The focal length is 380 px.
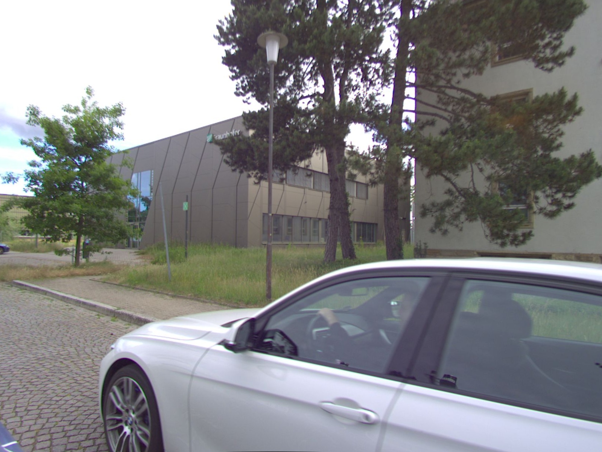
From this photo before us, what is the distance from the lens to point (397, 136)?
10057 millimetres

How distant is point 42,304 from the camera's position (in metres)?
8.43

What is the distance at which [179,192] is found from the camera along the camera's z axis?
1225 inches

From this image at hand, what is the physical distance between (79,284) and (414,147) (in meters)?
10.5

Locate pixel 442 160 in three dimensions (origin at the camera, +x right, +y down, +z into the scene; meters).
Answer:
(3.49, -1.59, 9.58)

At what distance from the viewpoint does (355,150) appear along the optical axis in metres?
9.38

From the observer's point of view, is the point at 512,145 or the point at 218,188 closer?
the point at 512,145

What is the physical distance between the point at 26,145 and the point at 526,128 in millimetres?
18154

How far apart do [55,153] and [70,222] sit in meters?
4.03

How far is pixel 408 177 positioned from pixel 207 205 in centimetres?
2146

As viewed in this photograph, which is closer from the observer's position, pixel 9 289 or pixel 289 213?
pixel 9 289

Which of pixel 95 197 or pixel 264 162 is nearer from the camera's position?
pixel 264 162

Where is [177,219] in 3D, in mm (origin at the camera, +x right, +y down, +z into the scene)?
(-10595, -533, 31446)

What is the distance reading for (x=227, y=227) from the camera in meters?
27.5

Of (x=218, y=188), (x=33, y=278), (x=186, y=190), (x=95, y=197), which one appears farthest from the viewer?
(x=186, y=190)

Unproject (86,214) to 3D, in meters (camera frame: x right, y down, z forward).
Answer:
(-8.23, -0.43, 13.87)

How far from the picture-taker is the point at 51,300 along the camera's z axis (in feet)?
29.5

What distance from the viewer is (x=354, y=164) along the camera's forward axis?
30.1ft

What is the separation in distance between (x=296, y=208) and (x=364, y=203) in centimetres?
1174

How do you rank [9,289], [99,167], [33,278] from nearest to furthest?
[9,289] < [33,278] < [99,167]

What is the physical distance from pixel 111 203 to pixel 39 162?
2802 millimetres

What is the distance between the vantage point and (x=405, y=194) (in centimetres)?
990

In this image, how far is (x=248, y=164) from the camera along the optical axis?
498 inches
